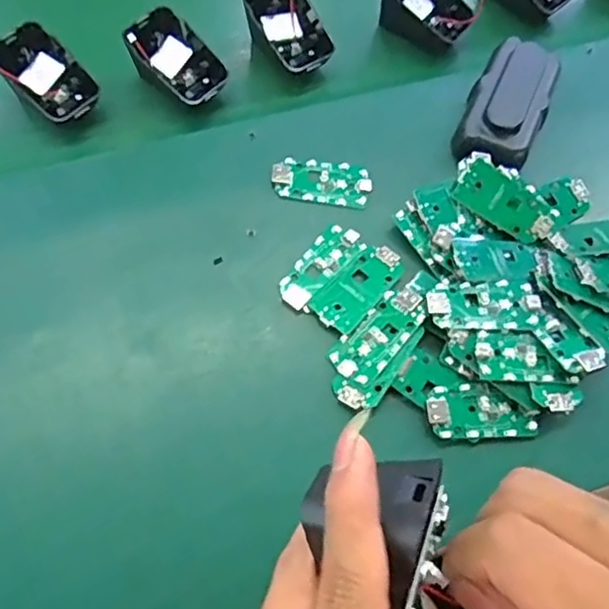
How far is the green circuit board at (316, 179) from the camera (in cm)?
40.5
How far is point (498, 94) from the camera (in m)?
0.412
